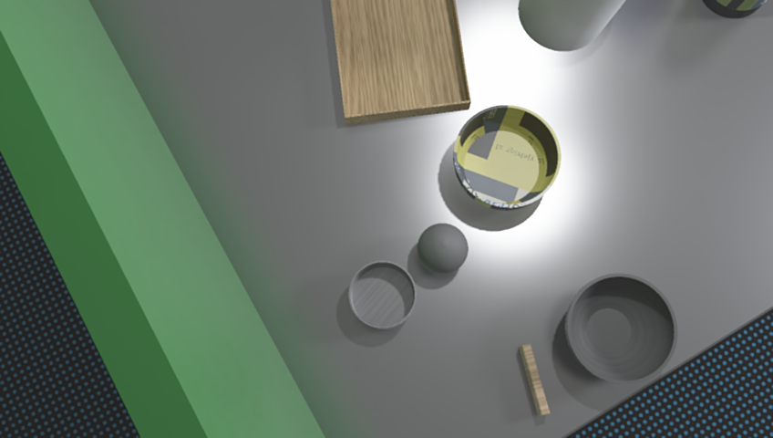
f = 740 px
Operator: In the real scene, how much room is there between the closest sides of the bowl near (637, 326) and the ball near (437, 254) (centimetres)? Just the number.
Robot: 8
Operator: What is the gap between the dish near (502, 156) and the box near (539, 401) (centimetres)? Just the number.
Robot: 10
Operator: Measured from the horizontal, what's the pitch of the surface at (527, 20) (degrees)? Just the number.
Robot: 86
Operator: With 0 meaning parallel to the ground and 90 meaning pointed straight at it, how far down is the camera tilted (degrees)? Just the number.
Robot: 78
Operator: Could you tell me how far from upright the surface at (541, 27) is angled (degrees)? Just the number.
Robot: 4
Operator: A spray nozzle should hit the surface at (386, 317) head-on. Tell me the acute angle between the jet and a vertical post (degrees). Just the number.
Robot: 0
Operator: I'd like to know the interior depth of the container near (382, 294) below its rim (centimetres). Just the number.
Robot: 2
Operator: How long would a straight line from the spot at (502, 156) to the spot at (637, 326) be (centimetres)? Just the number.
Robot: 17
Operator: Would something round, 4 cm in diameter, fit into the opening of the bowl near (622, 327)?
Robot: Yes
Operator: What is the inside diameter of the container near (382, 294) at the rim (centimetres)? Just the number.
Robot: 5
